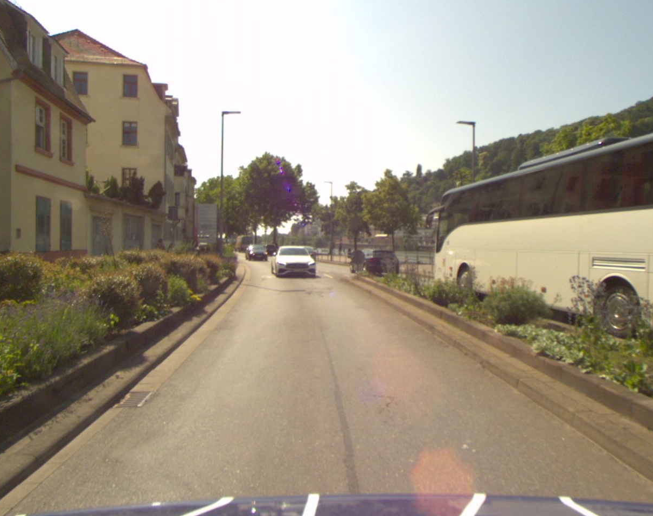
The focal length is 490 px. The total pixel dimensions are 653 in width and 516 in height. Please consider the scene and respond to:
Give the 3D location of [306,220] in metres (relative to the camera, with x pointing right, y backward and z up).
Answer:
(-3.03, -72.38, 5.70)

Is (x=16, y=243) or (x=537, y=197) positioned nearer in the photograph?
(x=537, y=197)

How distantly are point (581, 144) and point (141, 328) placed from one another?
17.2 meters

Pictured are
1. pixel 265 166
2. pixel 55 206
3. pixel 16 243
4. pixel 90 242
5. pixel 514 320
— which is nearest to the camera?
pixel 514 320

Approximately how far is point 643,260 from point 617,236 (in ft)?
2.30

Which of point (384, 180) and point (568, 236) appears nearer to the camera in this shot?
point (568, 236)

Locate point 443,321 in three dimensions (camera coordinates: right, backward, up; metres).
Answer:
(2.03, -8.67, -1.11)

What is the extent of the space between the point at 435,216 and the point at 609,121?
8.11 metres

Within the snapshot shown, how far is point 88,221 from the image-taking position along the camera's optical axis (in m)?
22.6

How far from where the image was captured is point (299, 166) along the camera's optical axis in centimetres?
7366

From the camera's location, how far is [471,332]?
24.8 ft

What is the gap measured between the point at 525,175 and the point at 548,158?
912 cm

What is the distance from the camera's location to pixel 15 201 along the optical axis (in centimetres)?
1581

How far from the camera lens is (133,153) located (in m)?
35.7

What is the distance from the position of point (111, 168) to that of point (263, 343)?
3202 centimetres

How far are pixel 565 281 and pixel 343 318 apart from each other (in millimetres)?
4516

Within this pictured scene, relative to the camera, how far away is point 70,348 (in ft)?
16.9

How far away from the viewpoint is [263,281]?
21.1 m

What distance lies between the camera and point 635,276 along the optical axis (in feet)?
25.7

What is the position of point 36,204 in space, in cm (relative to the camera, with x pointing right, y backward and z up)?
(-1039, -1723, 191)

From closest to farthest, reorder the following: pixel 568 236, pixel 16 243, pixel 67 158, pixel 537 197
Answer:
pixel 568 236 → pixel 537 197 → pixel 16 243 → pixel 67 158

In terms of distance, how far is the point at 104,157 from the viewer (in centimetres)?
3535
